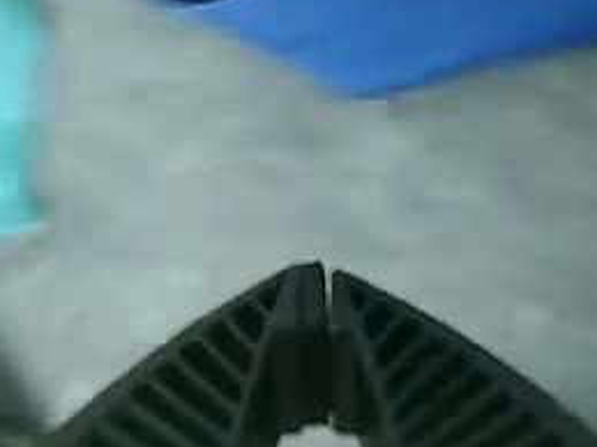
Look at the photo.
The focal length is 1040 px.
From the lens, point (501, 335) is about 25cm away.
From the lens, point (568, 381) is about 25cm away.
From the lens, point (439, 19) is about 24cm away.
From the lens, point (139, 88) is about 26cm away.
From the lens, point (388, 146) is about 25cm away.
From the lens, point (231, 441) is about 10cm away.
